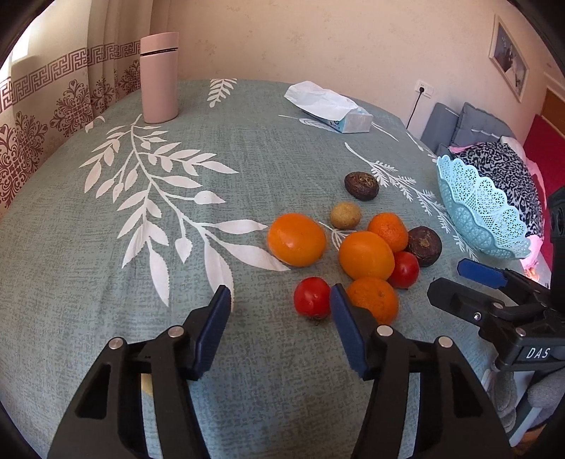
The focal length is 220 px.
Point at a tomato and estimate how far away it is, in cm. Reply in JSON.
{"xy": [311, 297], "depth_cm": 12.2}
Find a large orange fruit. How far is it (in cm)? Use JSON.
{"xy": [297, 239], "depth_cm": 14.2}
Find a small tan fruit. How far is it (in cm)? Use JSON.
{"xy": [345, 215], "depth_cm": 18.0}
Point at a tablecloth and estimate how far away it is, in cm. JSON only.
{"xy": [106, 318], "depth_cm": 9.9}
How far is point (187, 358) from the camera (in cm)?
6.2
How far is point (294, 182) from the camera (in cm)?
22.7
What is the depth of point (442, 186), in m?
0.225
